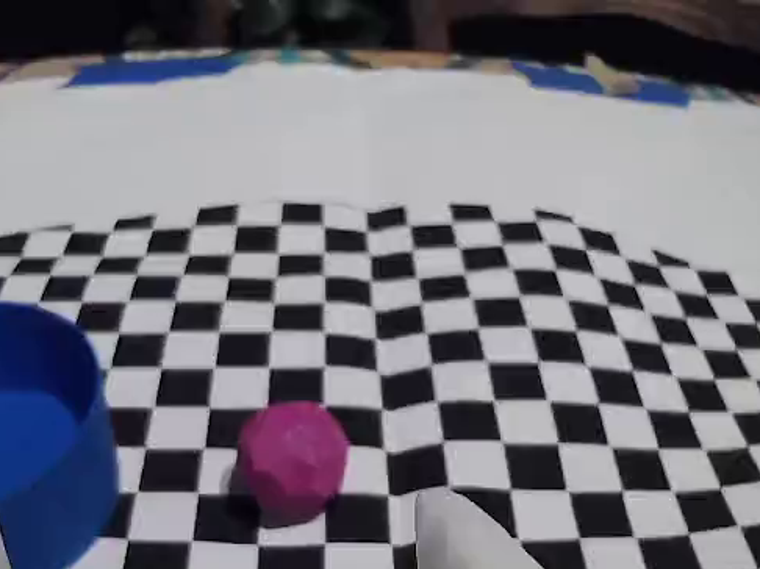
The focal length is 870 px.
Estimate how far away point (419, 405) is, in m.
0.298
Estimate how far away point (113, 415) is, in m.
0.294
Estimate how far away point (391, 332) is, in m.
0.335
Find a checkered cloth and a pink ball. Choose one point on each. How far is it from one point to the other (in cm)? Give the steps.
Checkered cloth: at (574, 379), depth ~ 31.0 cm
Pink ball: at (293, 446), depth ~ 24.3 cm
Offset in the image plane ~ 10.2 cm
Depth offset = 31.0 - 24.3 = 6.7 cm
Straight-line distance = sqrt(offset in the image plane**2 + depth offset**2) = sqrt(10.2**2 + 6.7**2) = 12.2 cm
